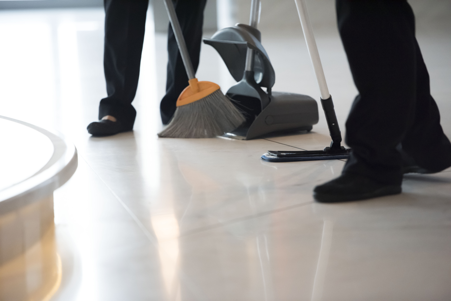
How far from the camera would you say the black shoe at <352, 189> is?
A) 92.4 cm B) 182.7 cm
B

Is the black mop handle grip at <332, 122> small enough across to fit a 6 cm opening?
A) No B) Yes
B

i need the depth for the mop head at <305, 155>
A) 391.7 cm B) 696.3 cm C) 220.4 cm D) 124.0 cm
C

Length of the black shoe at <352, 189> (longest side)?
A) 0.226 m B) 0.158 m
A

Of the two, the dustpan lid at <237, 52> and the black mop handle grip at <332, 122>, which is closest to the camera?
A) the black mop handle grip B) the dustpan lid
A

